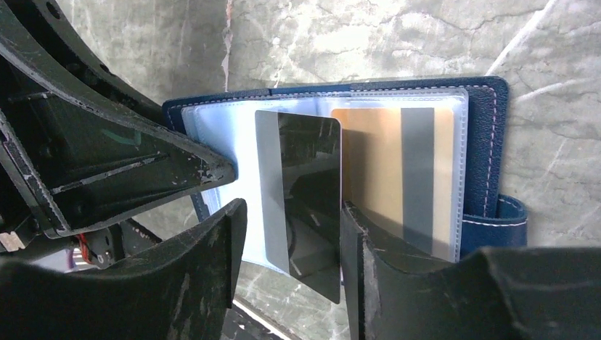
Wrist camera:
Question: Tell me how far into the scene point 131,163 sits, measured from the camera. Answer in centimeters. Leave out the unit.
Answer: 15.1

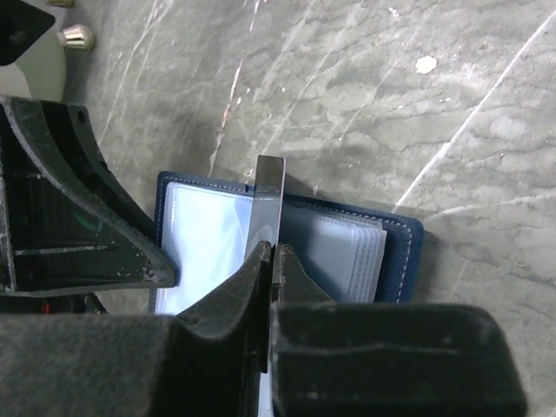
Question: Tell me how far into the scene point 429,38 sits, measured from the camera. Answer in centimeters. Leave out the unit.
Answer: 14.0

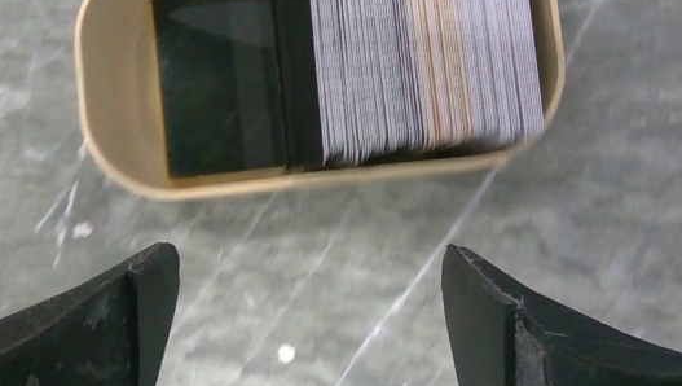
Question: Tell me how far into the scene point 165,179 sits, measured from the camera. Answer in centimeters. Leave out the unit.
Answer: 25.3

